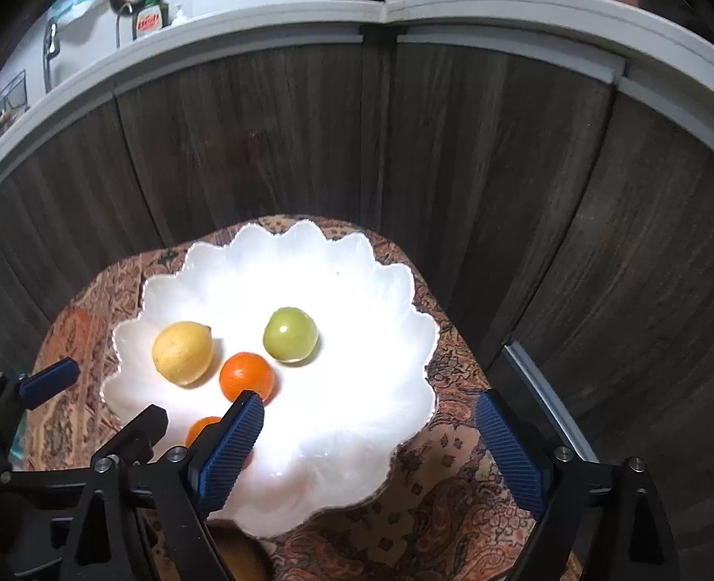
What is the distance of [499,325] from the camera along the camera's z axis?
0.350m

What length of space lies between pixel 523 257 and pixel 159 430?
13.46 inches

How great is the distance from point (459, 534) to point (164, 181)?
591 millimetres

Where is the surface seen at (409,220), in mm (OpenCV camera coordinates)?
(91, -123, 507)

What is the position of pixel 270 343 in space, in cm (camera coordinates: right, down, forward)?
(-7.2, 4.3, 23.3)

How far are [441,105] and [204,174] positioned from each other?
1.243ft

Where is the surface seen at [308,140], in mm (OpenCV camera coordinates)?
(-85, -257, 458)

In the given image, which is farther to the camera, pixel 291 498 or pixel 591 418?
pixel 591 418

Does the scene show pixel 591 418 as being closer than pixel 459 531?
No

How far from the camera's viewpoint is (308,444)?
0.206m

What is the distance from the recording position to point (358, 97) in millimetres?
429

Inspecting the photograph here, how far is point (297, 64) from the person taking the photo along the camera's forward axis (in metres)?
0.353

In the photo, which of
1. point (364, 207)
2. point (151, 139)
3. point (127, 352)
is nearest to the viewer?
point (127, 352)

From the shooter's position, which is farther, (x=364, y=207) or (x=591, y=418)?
(x=364, y=207)

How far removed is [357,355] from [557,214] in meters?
0.228

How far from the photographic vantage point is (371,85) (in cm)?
41.9

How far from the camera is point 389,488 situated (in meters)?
0.184

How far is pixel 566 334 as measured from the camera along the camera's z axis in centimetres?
24.7

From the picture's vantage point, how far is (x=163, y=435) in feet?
0.371

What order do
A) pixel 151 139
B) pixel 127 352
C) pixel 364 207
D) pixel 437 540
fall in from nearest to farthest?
1. pixel 437 540
2. pixel 127 352
3. pixel 151 139
4. pixel 364 207

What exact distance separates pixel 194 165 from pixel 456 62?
41.1 centimetres

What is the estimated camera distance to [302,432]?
214 mm

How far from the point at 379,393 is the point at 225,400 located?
136 mm
